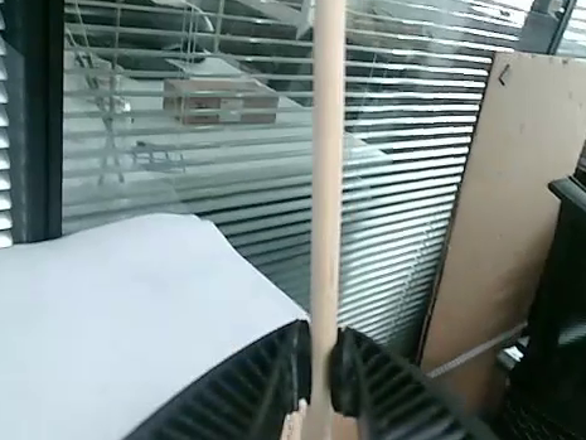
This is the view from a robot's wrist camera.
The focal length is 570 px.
Q1. Determine the distance from the surface at (109, 122) to the surface at (398, 207). Measure in centimeters.
A1. 58.2 cm

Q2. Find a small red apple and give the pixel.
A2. Not in frame

Q3. What's the range from the camera to the surface at (413, 193) in centimeters?
A3. 108.8 cm

Q4. closest to cam between the surface at (10, 151) and the pale board at (516, 206)?
A4. The surface at (10, 151)

